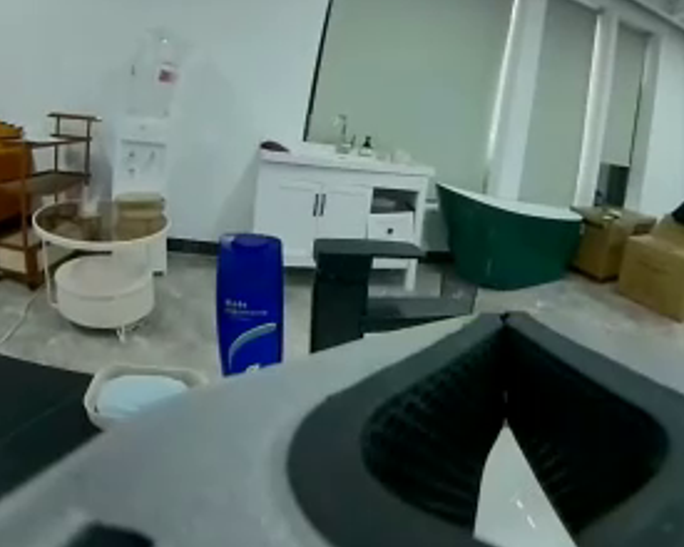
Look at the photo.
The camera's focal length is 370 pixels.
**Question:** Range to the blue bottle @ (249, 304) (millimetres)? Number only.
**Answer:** 334

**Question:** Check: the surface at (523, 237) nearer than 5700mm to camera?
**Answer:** Yes

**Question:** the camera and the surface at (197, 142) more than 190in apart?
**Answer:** No

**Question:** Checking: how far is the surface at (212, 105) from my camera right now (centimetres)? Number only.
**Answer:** 245.5

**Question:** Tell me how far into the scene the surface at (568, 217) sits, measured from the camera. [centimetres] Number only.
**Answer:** 252.1

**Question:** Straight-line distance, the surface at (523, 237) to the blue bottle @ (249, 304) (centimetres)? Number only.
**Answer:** 244.8

